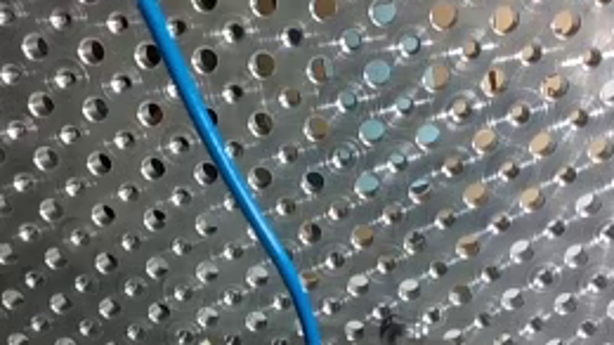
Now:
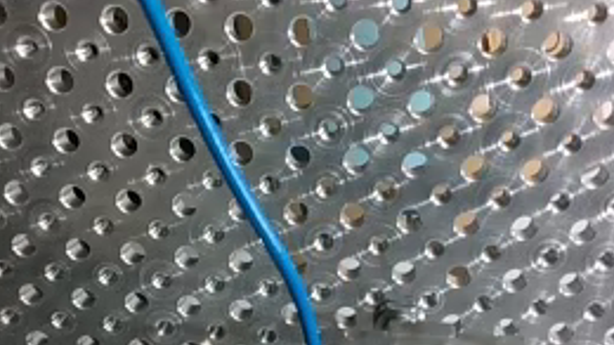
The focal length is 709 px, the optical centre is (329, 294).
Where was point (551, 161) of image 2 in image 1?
[547, 191]
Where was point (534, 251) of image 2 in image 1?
[531, 272]
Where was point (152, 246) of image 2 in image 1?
[175, 262]
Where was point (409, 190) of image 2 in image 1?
[415, 214]
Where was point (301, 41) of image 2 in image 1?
[318, 78]
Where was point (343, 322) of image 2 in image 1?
[352, 335]
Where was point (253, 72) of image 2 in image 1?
[274, 105]
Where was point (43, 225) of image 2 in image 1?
[75, 240]
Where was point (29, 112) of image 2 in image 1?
[65, 137]
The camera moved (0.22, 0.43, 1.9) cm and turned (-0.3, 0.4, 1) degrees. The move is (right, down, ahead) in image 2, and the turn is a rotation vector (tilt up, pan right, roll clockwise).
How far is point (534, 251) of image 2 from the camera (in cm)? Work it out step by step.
Same point in image 1: (531, 272)
Lens distortion: small
Without the rotation = (531, 272) rotated by (0.3, -0.4, -1) degrees = (525, 265)
Disparity in y = 265 - 251 = 14 px
Pixels from centre = 265 - 294 = -29 px
Depth = (focal length · move down - pixels from centre · move ahead) / disparity = (709 · 0.43 - (-29) · 1.9) / 14 = (304.87 - (-55.1)) / 14 = 359.97 / 14 = 25.7 cm
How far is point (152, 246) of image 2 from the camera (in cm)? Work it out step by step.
Same point in image 1: (175, 262)
Lens distortion: small
Without the rotation = (175, 262) rotated by (0.3, -0.4, -1) degrees = (169, 261)
Disparity in x = 169 - 152 = 17 px
Pixels from centre = 169 - 329 = -160 px
Depth = (focal length · move right - pixels from centre · move ahead) / disparity = (709 · 0.22 - (-160) · 1.9) / 17 = (155.98 - (-304)) / 17 = 459.98 / 17 = 27.1 cm
